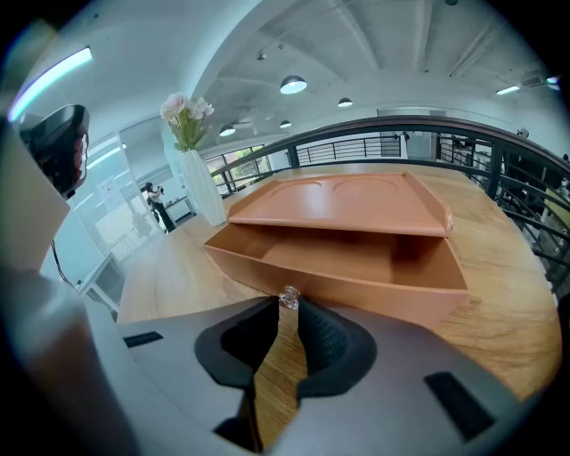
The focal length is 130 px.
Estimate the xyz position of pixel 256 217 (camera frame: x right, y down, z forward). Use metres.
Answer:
(-0.037, -0.015, 0.157)

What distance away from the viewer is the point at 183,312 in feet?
0.483

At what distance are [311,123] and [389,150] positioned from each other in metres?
4.029

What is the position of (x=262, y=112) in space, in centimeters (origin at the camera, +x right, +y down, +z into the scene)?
(-115.9, -530.9, 486.5)

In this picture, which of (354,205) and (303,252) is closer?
(354,205)

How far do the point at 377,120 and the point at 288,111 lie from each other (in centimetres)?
750.0

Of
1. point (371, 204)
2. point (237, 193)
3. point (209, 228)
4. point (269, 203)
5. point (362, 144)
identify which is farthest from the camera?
point (362, 144)

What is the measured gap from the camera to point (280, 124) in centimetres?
596.6

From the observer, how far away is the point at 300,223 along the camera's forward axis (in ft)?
0.407

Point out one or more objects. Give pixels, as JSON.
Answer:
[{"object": "small knob", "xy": [289, 297]}]

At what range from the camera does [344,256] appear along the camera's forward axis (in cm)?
14.6

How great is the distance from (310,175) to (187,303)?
66.9 cm

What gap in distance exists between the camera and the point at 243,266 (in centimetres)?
13.4

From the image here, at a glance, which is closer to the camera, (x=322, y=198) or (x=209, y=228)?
(x=322, y=198)

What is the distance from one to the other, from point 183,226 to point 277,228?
0.491m

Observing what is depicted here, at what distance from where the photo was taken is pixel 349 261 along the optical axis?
0.141 metres

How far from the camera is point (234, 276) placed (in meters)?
0.162

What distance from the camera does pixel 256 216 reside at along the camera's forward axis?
0.522 feet
